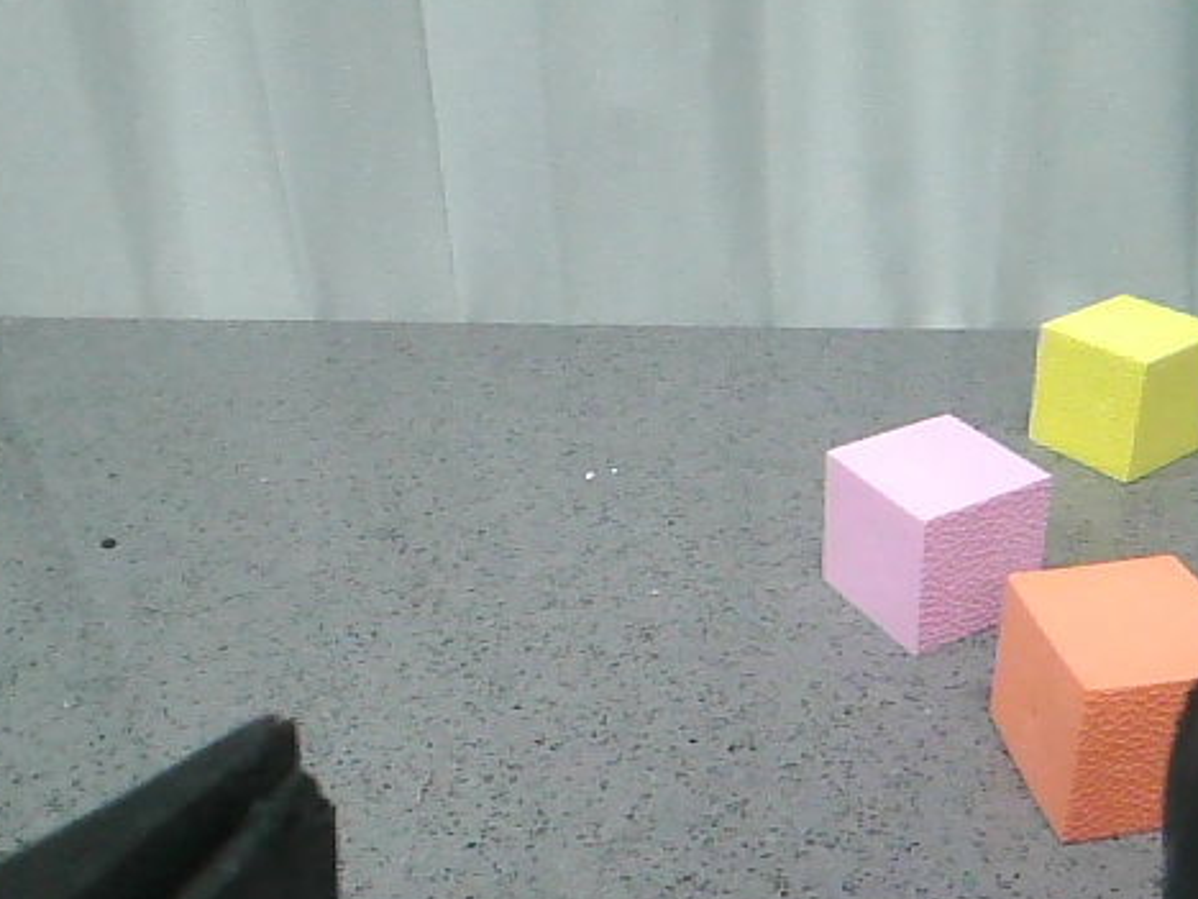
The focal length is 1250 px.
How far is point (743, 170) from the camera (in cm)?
69.6
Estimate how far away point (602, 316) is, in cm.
73.9
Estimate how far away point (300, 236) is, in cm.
72.2
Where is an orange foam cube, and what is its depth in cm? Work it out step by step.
Pixel: (1102, 641)
Edges: (1117, 560), (1149, 828)
Span in pixels = √((1149 − 1117)² + (828 − 560)²) = 270 px
Actual span ≈ 8.3 cm
Distance from the camera = focal length × actual span / span in pixels = 1250 × 8.3 / 270 = 38.4 cm
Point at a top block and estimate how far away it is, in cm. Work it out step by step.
Pixel: (1130, 370)
Edges: (1108, 472), (1142, 301)
Span in pixels = √((1142 − 1108)² + (472 − 301)²) = 174 px
Actual span ≈ 8.4 cm
Distance from the camera = focal length × actual span / span in pixels = 1250 × 8.4 / 174 = 60.3 cm
